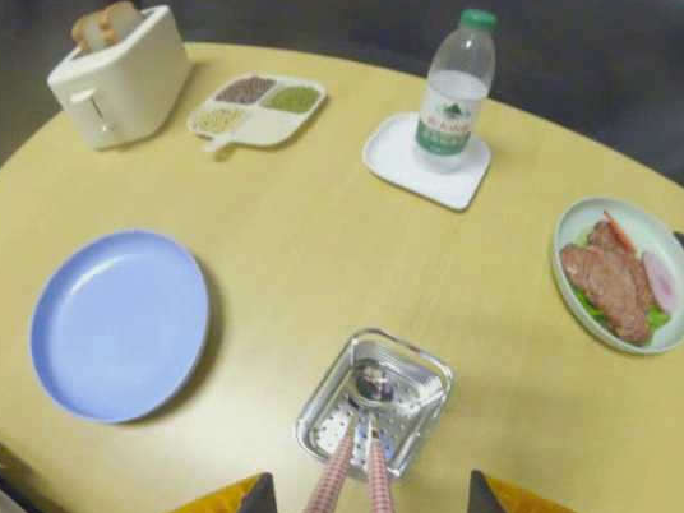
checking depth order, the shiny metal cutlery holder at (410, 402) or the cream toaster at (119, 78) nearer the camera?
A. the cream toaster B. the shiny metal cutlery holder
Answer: B
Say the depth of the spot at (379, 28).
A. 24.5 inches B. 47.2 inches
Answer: A
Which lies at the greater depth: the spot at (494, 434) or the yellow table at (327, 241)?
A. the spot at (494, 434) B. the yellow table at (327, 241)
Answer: B
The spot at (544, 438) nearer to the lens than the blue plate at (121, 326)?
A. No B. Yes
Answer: B
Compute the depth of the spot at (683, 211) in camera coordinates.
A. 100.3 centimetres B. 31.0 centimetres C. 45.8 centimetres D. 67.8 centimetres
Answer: C
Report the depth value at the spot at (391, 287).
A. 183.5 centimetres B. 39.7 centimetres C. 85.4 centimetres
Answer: B
